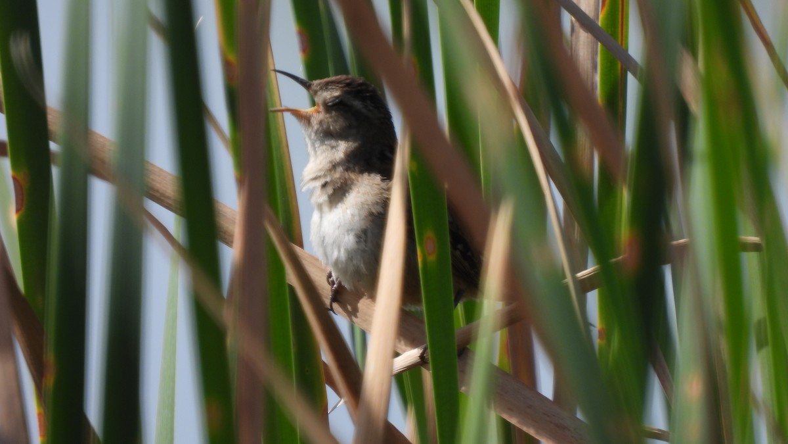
How far should the jaws open to grab the vertical green stalk seen at (291, 223) in cm? -> 1 centimetre
How far is the vertical green stalk seen at (291, 223) from me, looking through this camera in cm? -> 35 centimetres
